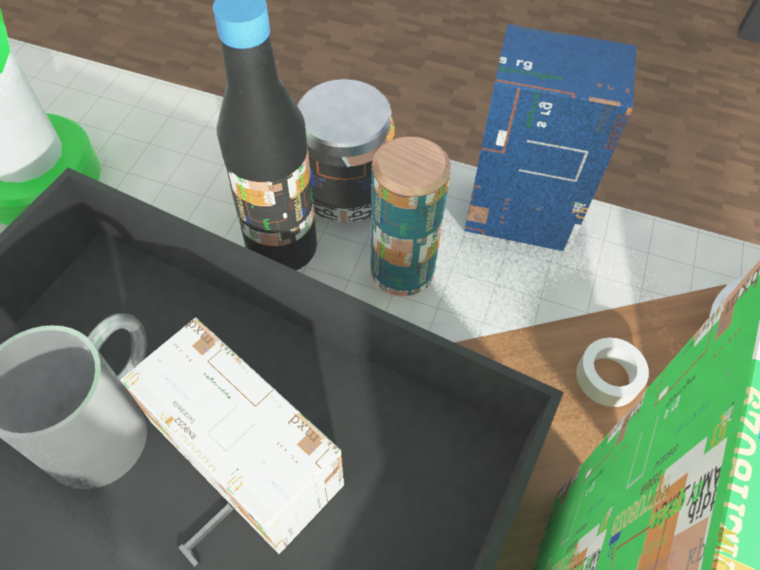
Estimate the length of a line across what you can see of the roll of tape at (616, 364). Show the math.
Real span ≈ 5.1 cm
Edge pixels: (593, 400), (630, 345)
Span in the image = √((630 - 593)² + (400 - 345)²) = 66 px
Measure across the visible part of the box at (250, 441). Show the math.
Real span ≈ 14.8 cm
Edge pixels: (159, 347), (318, 511)
Span in the image = √((318 - 159)² + (511 - 347)²) = 228 px
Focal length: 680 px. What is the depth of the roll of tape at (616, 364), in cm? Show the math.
Depth = focal length · real span / span in the image = 680 · 5.1 / 66 = 52.5 cm
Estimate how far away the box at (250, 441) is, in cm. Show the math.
Depth = focal length · real span / span in the image = 680 · 14.8 / 228 = 44.1 cm
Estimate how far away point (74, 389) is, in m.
0.481
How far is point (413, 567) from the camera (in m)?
0.442
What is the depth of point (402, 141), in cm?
46.4
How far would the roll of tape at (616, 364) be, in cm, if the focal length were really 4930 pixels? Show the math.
Depth = focal length · real span / span in the image = 4930 · 5.1 / 66 = 381.0 cm
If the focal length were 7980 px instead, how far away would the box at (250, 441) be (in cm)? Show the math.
Depth = focal length · real span / span in the image = 7980 · 14.8 / 228 = 518.0 cm
